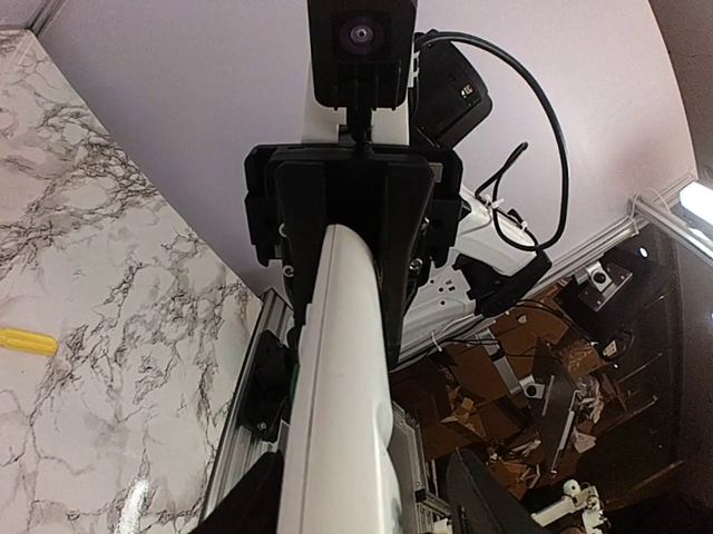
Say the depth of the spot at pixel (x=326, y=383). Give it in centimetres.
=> Its depth is about 7.2 cm.
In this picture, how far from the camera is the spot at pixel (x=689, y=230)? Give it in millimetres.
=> Depth: 485 mm.
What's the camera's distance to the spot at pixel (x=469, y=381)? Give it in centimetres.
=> Around 247.9 cm.
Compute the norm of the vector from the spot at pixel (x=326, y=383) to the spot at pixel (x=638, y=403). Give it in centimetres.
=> Somewhere around 459.5 cm.
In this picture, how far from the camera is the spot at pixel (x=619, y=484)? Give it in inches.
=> Looks like 141.7 in.
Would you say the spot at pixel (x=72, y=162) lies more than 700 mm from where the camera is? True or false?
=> False.
